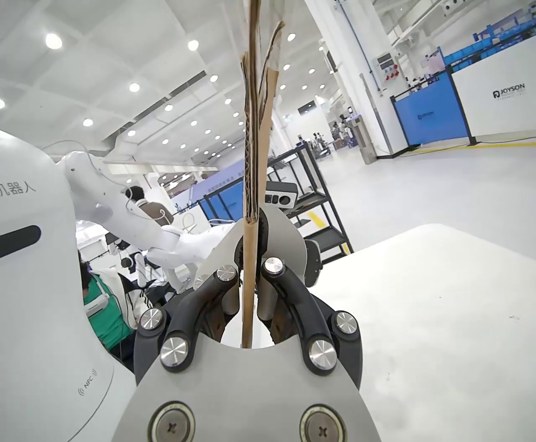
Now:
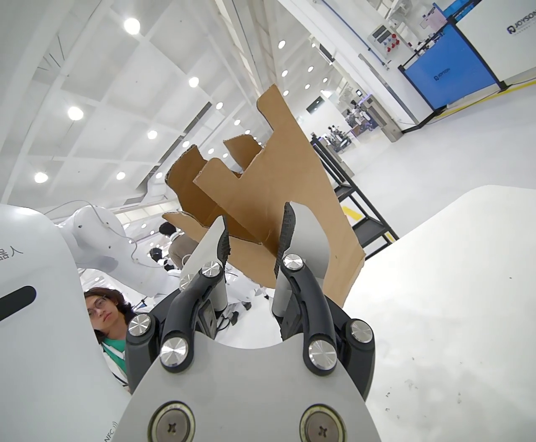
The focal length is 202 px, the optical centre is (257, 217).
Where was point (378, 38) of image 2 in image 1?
[381, 64]
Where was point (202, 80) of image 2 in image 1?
[202, 46]
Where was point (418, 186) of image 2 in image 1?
[379, 208]
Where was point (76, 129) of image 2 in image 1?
[49, 59]
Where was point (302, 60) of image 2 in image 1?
[306, 60]
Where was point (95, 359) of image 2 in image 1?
[79, 312]
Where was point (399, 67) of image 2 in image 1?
[391, 97]
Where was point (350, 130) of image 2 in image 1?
[332, 142]
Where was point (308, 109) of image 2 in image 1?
[299, 109]
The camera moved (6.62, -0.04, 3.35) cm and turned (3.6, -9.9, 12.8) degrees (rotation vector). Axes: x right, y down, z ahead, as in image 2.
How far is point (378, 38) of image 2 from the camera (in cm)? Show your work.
Same point in image 1: (381, 64)
Lens distortion: too large to triangulate
Depth by eye ~ 294.6 cm
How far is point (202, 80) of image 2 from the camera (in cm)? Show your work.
Same point in image 1: (202, 46)
Lens distortion: too large to triangulate
Depth by eye ~ 381.1 cm
